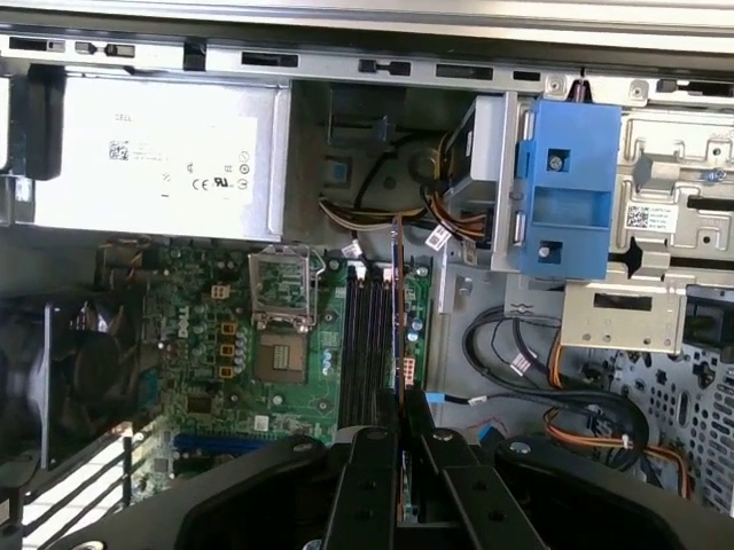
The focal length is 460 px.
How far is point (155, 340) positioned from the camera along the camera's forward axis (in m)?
0.379

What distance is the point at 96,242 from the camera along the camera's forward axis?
0.993 feet

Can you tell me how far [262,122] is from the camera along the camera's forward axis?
0.225m

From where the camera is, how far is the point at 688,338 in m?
0.253

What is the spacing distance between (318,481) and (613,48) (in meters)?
0.222

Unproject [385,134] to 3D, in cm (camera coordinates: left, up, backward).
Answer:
(-0.9, 7.2, -22.5)

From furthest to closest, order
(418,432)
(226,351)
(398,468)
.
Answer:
(226,351) > (418,432) > (398,468)

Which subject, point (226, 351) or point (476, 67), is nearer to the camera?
point (476, 67)

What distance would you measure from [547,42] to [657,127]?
2.74 inches

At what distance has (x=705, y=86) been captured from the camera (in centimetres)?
21.2

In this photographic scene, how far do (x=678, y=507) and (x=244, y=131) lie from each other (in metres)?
0.219

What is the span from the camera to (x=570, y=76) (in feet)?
0.696

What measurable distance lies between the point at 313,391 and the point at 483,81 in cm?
27.0

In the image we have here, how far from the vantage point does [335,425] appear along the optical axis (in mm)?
382

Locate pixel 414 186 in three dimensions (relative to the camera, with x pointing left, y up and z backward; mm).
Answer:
(-39, 78, -376)

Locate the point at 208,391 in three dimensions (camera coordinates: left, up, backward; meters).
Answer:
(0.133, -0.092, -0.376)

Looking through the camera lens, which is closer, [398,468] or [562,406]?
[398,468]

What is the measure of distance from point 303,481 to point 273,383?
288mm

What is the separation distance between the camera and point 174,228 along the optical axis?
230 mm

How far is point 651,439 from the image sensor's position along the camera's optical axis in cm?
30.7

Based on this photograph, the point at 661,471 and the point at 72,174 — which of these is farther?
the point at 661,471

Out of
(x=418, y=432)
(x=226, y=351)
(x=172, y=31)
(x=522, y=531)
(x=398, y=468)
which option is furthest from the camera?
(x=226, y=351)

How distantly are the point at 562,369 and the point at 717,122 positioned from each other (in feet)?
0.728
